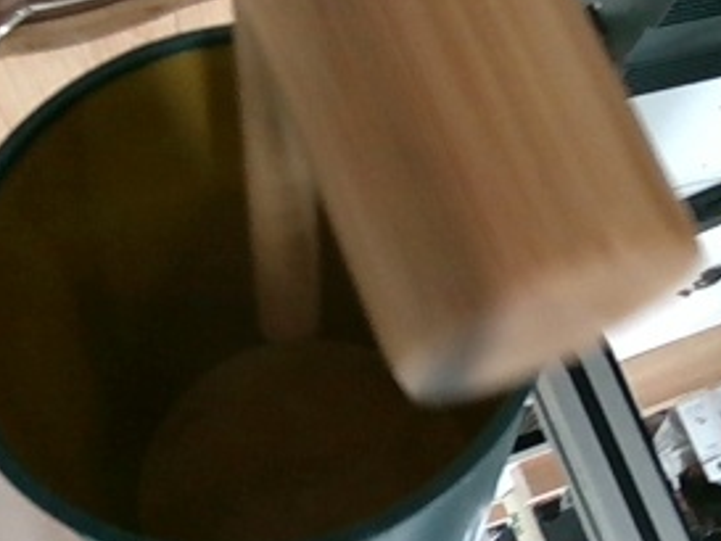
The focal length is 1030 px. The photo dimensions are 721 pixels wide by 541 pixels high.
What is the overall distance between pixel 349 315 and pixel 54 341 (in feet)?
0.21

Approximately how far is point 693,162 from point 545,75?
0.94 meters

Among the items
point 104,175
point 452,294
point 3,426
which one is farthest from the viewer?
point 104,175

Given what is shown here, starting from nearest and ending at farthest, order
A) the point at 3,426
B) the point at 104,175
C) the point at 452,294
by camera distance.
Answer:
the point at 452,294
the point at 3,426
the point at 104,175

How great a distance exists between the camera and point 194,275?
0.19 meters

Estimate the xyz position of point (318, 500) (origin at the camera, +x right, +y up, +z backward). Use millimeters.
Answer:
(-8, -46, -199)

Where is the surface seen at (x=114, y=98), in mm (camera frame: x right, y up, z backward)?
(-36, 25, -152)

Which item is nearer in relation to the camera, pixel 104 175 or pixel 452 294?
pixel 452 294

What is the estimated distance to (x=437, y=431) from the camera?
0.682 feet

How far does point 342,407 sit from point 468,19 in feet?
0.45

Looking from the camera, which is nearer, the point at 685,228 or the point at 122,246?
the point at 685,228

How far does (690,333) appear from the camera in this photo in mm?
1759

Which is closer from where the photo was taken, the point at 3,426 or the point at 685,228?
the point at 685,228

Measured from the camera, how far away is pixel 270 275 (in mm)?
192

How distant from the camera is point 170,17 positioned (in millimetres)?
472

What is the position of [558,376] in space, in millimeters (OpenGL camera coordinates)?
(106, -57, -546)

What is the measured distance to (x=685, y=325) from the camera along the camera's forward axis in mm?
1698

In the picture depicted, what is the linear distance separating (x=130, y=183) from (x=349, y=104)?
0.09 metres

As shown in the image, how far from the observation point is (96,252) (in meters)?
0.17

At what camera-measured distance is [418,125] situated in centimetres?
8.0

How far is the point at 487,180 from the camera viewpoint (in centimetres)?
8.0

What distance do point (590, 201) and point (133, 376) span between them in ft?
0.42
